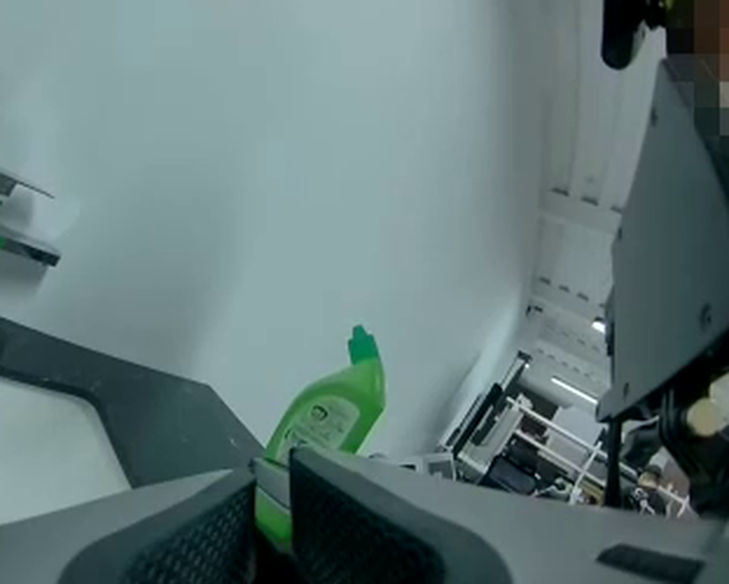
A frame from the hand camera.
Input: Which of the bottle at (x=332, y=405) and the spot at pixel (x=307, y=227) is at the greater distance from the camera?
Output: spot at pixel (x=307, y=227)
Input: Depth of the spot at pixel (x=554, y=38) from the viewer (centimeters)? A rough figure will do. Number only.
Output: 152
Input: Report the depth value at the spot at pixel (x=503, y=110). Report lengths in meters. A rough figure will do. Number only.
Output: 1.35
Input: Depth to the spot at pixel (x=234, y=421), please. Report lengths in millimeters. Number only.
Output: 558
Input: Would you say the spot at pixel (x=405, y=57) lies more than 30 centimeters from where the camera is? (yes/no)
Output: Yes
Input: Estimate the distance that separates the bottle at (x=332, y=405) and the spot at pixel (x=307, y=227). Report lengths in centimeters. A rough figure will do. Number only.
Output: 43
